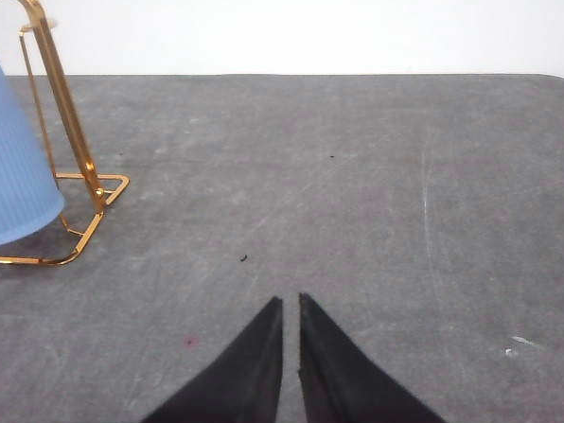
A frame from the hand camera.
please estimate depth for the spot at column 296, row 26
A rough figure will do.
64 cm.
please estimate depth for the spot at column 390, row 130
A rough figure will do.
50 cm.
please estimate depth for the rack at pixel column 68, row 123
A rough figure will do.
31 cm.
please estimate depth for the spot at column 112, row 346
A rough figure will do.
25 cm.
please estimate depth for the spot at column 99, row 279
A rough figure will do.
30 cm.
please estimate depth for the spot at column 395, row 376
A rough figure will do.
23 cm.
